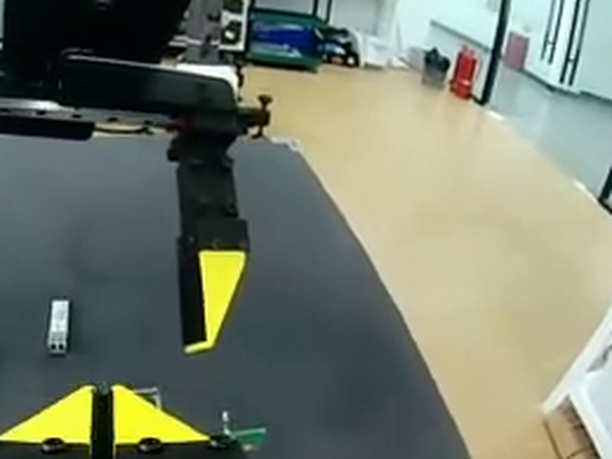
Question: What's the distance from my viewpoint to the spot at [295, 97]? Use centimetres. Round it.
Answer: 321 cm from the camera.

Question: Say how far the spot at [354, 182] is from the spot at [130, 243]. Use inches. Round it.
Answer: 78 in or so.

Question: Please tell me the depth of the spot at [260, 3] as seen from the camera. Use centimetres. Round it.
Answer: It's about 380 cm away.

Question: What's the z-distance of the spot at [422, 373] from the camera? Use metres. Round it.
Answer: About 0.42 m.

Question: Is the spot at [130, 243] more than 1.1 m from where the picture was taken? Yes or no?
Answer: no

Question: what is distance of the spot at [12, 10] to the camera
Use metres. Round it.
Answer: Roughly 0.14 m.

